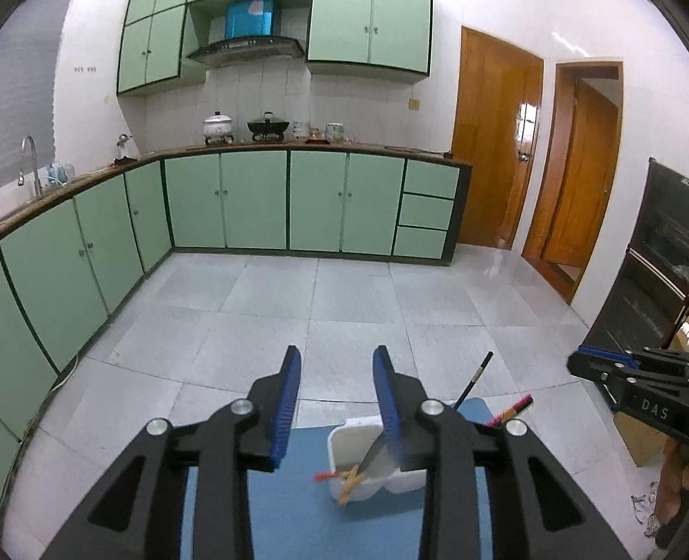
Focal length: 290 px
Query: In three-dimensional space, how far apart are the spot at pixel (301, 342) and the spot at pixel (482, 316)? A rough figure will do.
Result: 1.1 m
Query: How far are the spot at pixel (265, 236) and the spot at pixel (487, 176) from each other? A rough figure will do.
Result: 2.0 m
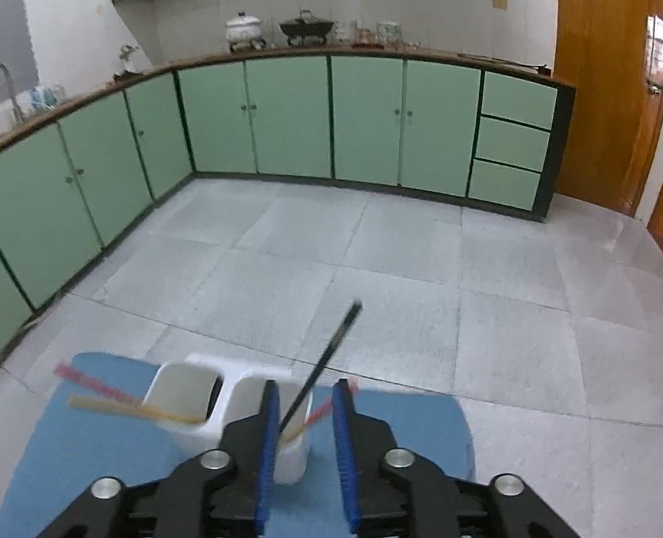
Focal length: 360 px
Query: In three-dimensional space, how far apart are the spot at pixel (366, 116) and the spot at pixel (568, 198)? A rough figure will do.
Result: 1.5 m
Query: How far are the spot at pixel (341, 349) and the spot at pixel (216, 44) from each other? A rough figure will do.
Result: 2.3 m
